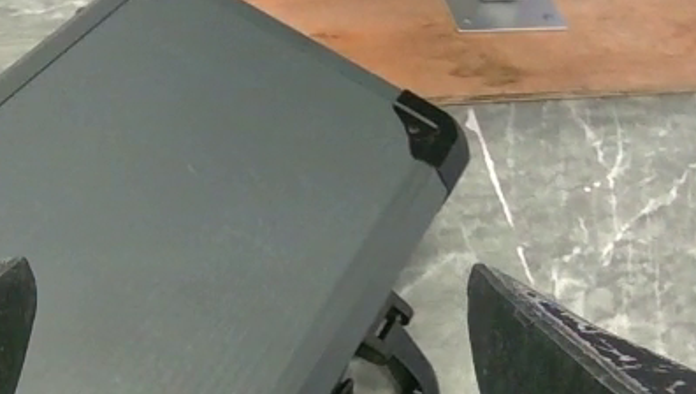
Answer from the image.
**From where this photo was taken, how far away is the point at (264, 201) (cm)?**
34.6 centimetres.

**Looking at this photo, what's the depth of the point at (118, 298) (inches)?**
11.8 inches.

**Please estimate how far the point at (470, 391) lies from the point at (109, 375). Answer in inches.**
8.8 inches.

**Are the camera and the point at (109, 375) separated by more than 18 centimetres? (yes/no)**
Yes.

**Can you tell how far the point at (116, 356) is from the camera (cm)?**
28.6 centimetres.

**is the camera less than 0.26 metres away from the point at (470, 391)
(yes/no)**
No.

